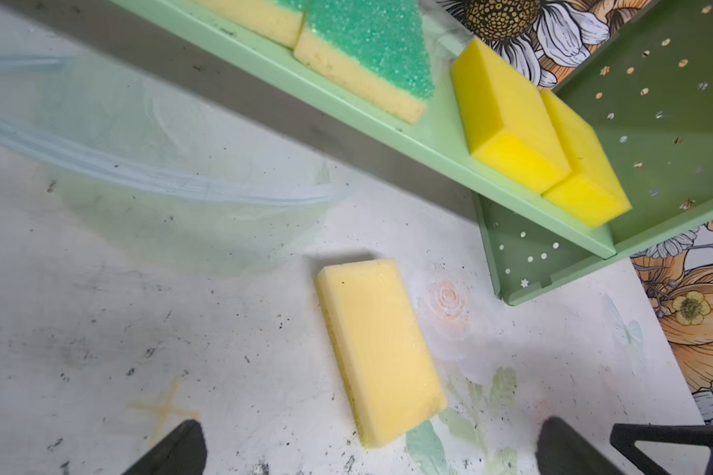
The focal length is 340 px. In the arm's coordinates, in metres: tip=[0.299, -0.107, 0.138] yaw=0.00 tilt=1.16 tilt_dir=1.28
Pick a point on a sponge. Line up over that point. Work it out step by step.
Sponge: pixel (382, 349)
Going straight down, the gripper lands at: (236, 472)
Error right in the image ≈ 0.080 m
Error up in the image ≈ 0.070 m
Image right, in the arm's axes = (cos(yaw), sin(yaw)) = (cos(0.00), sin(0.00)) = (1.000, 0.000)
Image up, in the arm's axes = (-sin(yaw), cos(yaw)) = (0.000, 1.000)
Move = error right * image right + error up * image up = 0.080 * (1.000, 0.000) + 0.070 * (0.000, 1.000) = (0.080, 0.070) m
New position = tip + move = (0.299, -0.107) + (0.080, 0.070) = (0.379, -0.037) m
Distance to move = sqrt(0.080^2 + 0.070^2) = 0.106 m
Lined up before moving (within 0.02 m)? 0.106 >= 0.02, so no
